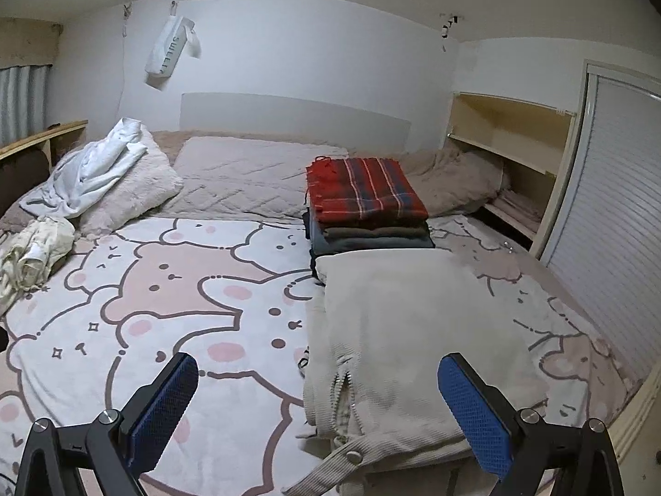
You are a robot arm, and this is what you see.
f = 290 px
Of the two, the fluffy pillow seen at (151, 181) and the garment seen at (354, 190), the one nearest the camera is the garment.
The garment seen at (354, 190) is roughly 0.248 m across.
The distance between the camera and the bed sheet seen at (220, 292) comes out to 0.565 m.
